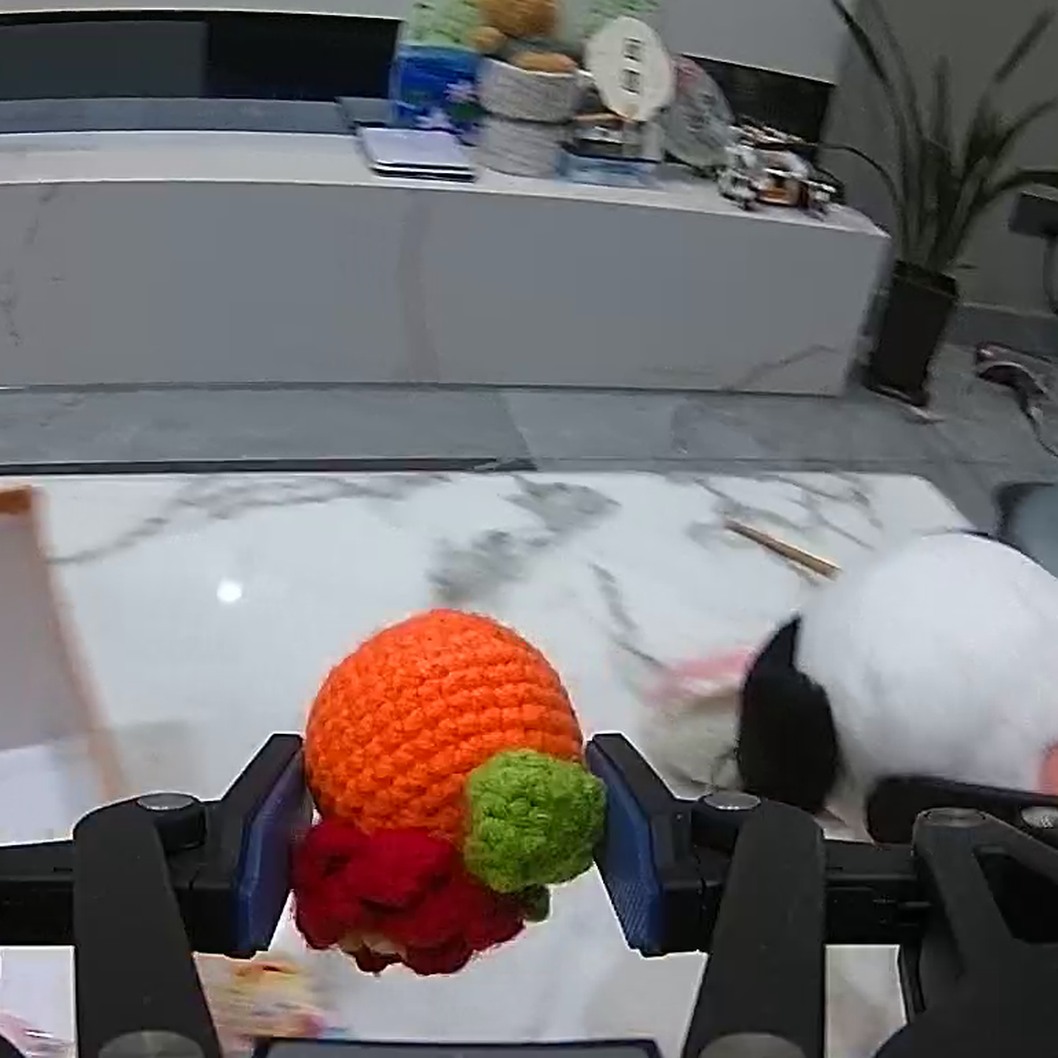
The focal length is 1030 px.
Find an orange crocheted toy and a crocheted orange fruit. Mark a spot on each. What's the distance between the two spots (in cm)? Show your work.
Orange crocheted toy: pixel (452, 797), depth ~ 12.7 cm
Crocheted orange fruit: pixel (445, 691), depth ~ 13.3 cm
Difference across the image ~ 1.3 cm
Depth difference = 13.3 - 12.7 = 0.6 cm
Straight-line distance = sqrt(difference across the image**2 + depth difference**2) = sqrt(1.3**2 + 0.6**2) = 1.4 cm
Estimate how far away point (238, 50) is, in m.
1.410
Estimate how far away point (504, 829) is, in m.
0.121
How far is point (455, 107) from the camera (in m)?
1.482
